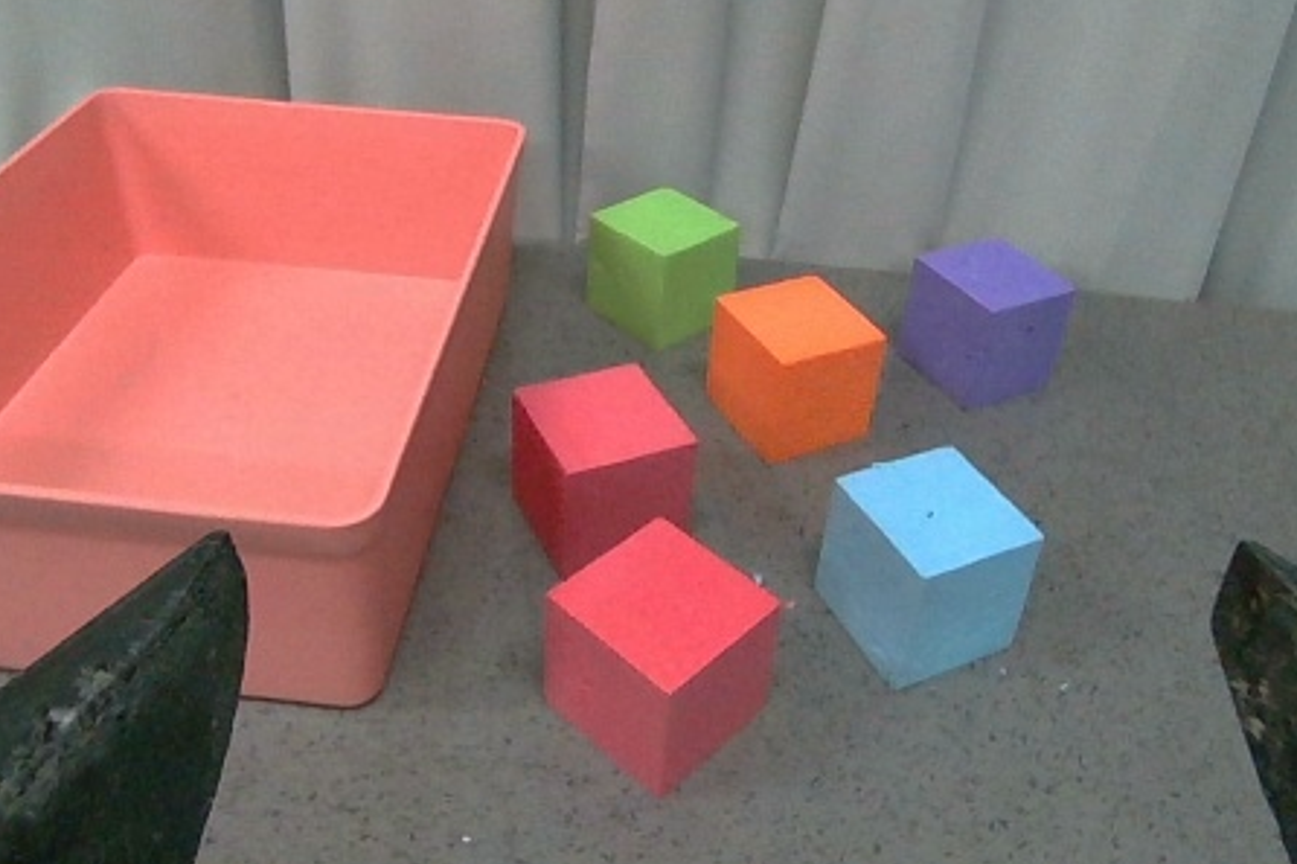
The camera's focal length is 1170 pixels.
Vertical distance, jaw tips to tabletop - 27.5 centimetres
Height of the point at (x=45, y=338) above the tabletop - 1.6 centimetres
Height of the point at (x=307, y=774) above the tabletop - 0.0 centimetres
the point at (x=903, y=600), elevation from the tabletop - 4.4 centimetres
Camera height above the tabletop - 34.6 centimetres
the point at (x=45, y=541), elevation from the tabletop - 8.0 centimetres
